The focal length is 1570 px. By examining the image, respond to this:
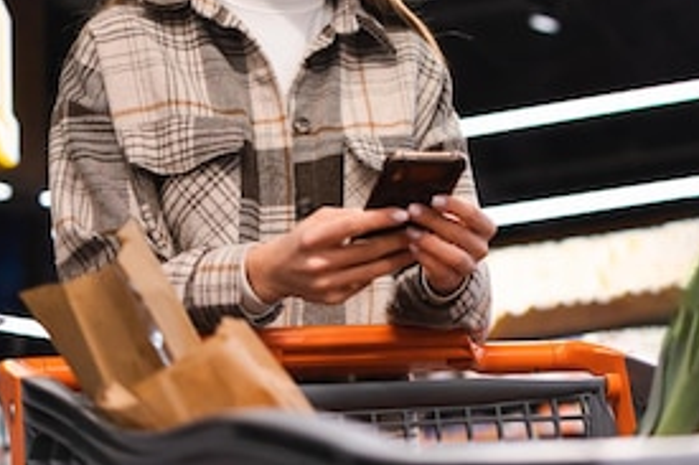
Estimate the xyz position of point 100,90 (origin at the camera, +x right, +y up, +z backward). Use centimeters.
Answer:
(-28, 16, -179)

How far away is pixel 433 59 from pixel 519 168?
605 inches

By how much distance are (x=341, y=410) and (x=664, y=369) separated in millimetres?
395

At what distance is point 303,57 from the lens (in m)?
1.87

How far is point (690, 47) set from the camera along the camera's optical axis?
586 inches

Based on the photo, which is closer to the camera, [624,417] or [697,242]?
[624,417]

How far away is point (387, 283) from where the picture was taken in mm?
2017

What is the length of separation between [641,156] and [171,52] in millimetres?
15603

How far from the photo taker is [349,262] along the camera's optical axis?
1432 millimetres

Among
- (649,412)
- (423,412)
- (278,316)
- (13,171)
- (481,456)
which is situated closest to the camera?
(481,456)

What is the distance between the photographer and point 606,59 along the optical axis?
14.3 m

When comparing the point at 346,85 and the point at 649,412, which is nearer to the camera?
the point at 649,412

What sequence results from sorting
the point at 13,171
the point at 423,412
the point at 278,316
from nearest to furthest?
1. the point at 423,412
2. the point at 278,316
3. the point at 13,171

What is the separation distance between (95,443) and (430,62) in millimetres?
1106

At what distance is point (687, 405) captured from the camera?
1078 millimetres

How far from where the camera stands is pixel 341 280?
144cm

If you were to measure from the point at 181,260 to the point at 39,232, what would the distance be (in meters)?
8.83

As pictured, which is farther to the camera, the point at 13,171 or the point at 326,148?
the point at 13,171

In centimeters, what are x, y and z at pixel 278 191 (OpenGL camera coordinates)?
(-8, 5, -183)

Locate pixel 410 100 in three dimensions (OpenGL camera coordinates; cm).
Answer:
(7, 16, -192)

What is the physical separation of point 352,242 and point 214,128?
40 centimetres

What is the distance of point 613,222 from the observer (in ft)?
32.7

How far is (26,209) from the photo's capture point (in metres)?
10.1
